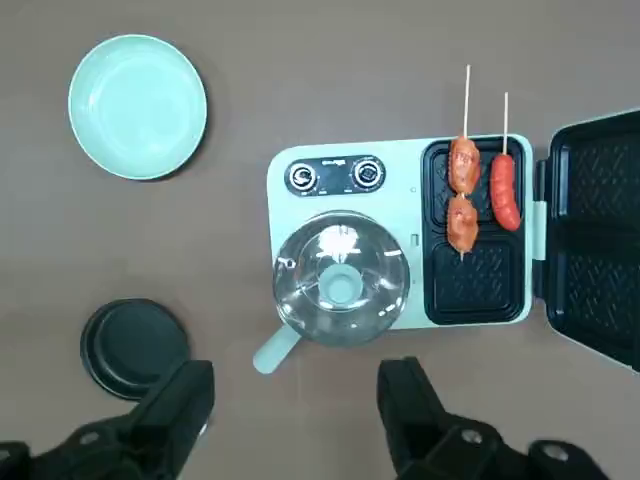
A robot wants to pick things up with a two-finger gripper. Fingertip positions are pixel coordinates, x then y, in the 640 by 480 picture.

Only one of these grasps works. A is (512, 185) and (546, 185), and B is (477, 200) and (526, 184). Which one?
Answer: B

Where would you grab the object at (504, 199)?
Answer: [[480, 186], [521, 179]]

